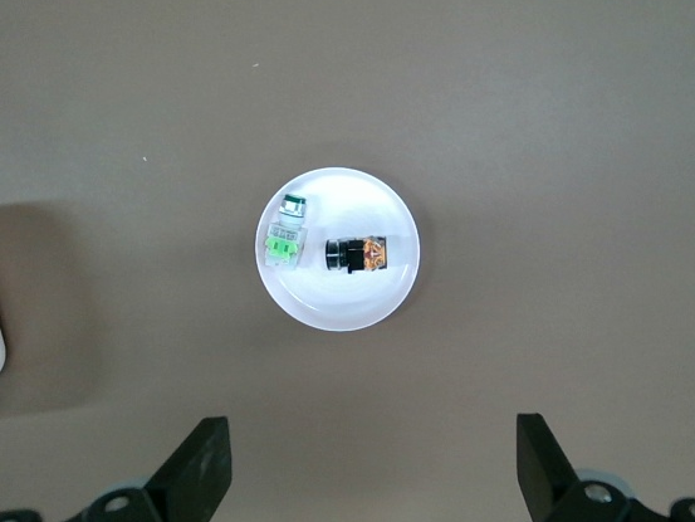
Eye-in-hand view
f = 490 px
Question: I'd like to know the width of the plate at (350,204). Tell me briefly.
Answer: The real width of the plate at (350,204) is roughly 0.184 metres.

